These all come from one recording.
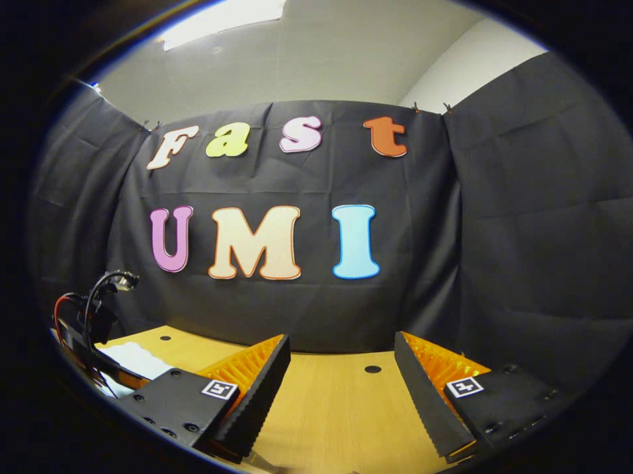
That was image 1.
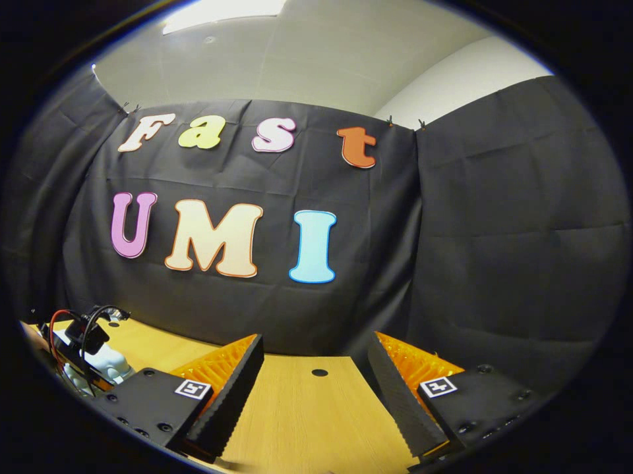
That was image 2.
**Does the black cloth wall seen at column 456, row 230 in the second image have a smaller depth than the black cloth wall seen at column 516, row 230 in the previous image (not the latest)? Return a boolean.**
False

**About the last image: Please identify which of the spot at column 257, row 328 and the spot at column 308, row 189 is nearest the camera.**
The spot at column 257, row 328

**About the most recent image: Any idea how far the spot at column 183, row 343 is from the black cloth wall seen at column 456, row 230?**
1.146 m

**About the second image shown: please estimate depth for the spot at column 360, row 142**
0.914 m

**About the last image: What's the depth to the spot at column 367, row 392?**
0.436 m

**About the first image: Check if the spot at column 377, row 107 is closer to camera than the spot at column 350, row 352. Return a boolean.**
False

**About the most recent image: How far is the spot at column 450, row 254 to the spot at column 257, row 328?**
0.802 m

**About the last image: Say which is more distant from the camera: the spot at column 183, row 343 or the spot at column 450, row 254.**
The spot at column 450, row 254

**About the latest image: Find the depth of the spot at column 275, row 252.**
0.736 m

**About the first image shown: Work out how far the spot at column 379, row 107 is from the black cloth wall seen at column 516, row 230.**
0.949 m

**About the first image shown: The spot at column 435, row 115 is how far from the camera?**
0.873 m

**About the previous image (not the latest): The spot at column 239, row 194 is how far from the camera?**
0.775 m

